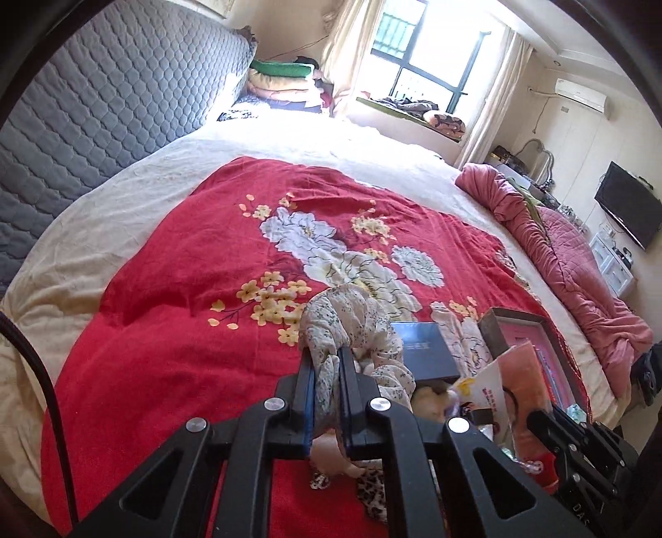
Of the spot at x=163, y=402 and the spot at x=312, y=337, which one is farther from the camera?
the spot at x=163, y=402
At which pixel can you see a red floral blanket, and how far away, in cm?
x=173, y=323, 23 cm
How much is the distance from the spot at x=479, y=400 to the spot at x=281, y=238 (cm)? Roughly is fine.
about 36 cm
